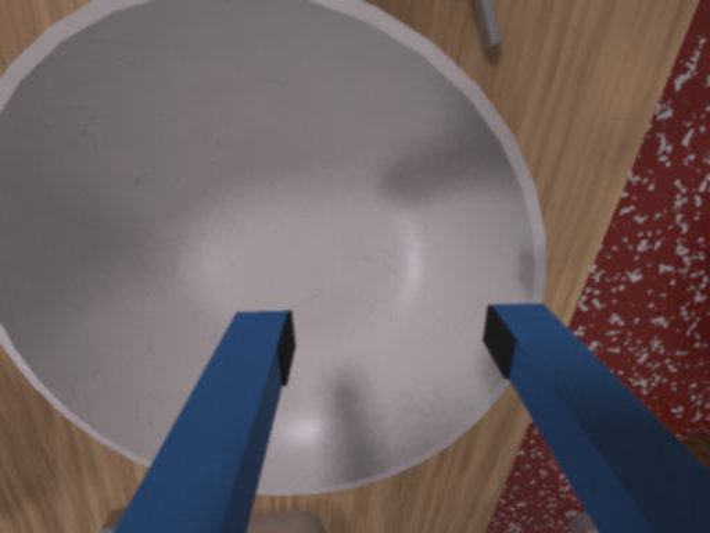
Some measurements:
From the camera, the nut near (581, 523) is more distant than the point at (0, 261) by 10.8 centimeters.
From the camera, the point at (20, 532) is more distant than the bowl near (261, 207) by 7.9 centimeters.
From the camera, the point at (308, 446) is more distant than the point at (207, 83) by 4.4 centimeters.
